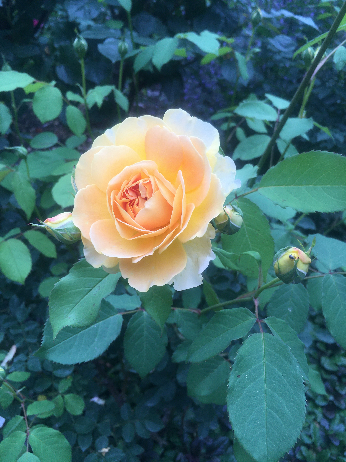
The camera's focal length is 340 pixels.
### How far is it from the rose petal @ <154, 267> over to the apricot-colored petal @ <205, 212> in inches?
1.5

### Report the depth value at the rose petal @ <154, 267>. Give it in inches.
6.8

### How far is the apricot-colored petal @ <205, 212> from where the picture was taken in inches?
6.8

